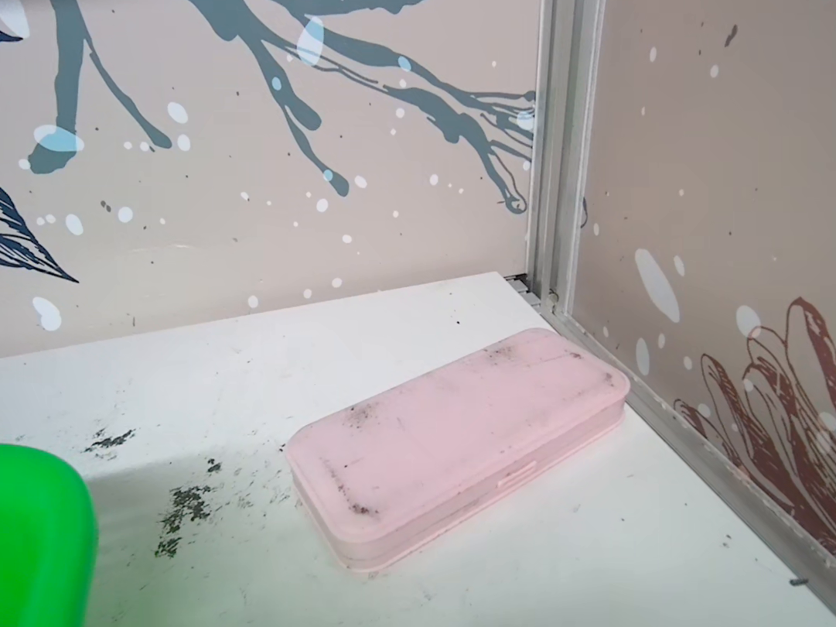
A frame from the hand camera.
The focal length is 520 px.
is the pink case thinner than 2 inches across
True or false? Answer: False
